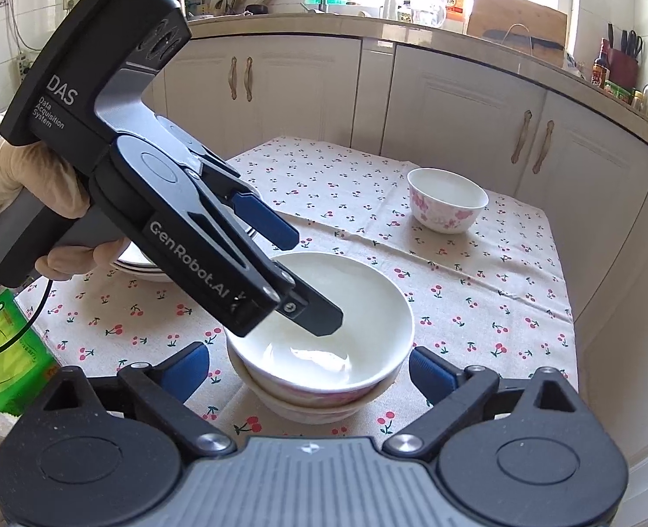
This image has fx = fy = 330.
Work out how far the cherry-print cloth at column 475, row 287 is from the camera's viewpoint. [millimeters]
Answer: About 319mm.
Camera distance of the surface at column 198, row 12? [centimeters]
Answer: The depth is 113cm.
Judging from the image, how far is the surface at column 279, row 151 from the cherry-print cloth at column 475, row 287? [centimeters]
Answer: 43cm
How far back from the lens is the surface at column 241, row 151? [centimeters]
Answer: Estimated at 103cm.
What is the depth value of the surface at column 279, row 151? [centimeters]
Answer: Close to 58cm.
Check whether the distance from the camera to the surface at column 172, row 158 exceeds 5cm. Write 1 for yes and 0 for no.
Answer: 1
